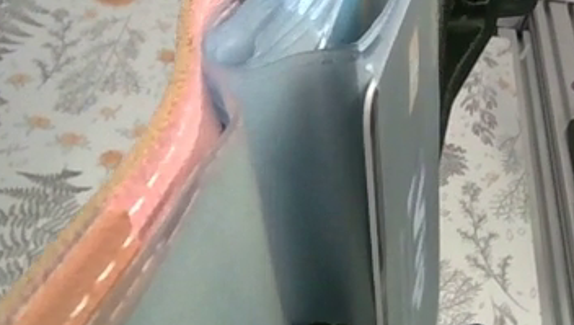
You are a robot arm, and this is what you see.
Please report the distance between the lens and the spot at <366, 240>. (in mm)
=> Around 89 mm.
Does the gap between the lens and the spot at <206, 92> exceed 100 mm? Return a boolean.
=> False
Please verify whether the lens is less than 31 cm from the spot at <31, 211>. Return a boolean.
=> False
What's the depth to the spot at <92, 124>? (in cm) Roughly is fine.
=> Around 64 cm.
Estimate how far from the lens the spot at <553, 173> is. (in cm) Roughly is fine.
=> Around 62 cm.
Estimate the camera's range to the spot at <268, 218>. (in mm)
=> Around 87 mm.
